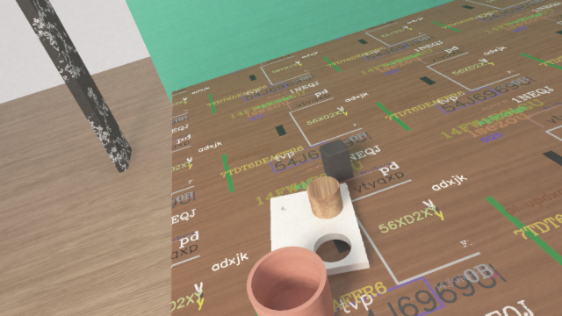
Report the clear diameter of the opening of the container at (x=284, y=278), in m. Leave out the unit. 0.053
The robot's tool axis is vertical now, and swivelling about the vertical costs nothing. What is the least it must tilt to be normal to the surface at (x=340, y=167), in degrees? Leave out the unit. 90
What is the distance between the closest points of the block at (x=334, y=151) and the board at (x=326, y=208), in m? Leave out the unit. 0.011
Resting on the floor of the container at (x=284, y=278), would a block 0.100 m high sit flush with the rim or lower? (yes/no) no
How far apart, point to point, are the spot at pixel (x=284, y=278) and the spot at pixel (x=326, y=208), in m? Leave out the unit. 0.085
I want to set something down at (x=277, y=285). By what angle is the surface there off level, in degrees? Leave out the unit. 87
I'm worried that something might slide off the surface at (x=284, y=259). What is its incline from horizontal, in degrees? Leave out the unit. 89
